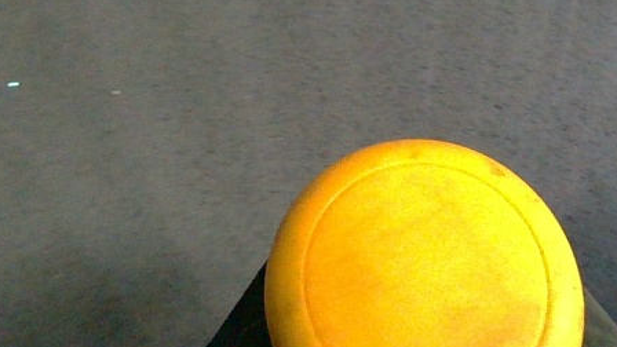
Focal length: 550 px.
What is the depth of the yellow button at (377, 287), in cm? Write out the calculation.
True size ≈ 3.9 cm
Edge pixels: (266, 287), (580, 287)
Apparent size = 580 − 266 = 314 px
Depth = focal length × true size ÷ apparent size = 550 × 3.9 ÷ 314 = 6.8 cm
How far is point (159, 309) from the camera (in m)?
0.293
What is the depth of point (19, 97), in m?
0.428
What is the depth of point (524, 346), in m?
0.063
